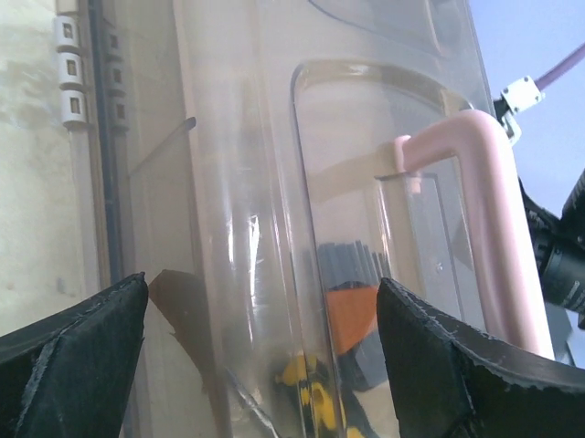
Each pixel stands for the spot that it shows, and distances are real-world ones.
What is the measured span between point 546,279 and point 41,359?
296 mm

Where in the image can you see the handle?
(499,229)

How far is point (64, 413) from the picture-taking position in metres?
0.087

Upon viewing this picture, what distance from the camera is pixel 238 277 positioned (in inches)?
5.33

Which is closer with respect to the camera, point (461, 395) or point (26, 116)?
point (461, 395)

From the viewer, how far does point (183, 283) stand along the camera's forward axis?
0.463 ft

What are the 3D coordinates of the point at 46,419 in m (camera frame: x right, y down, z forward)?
(-0.052, 0.042, 0.080)

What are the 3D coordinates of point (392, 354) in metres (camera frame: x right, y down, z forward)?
(0.032, 0.044, 0.126)

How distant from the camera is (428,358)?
9.6 centimetres

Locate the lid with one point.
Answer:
[330,392]

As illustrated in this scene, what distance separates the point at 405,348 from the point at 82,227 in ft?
0.794

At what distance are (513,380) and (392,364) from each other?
2.59 inches

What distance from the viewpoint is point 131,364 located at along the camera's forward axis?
0.125m

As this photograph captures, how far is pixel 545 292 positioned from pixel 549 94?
0.443 meters

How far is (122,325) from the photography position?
0.119 m

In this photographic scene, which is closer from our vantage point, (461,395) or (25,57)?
(461,395)

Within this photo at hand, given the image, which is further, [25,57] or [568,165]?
[568,165]

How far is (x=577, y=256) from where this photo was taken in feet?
0.859

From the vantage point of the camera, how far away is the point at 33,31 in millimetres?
275
